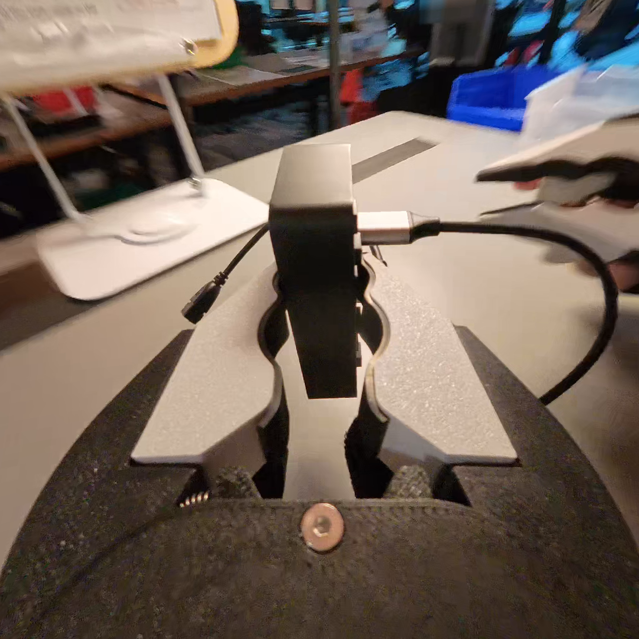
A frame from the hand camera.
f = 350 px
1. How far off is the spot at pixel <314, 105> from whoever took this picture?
Somewhere near 225.0 centimeters.
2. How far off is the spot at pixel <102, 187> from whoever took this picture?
Somewhere near 190.6 centimeters.
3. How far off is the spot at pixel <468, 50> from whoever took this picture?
Somewhere near 150.7 centimeters.
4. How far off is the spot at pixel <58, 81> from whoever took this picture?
Somewhere near 29.8 centimeters.
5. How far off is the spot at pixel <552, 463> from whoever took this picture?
Somewhere near 6.4 centimeters.
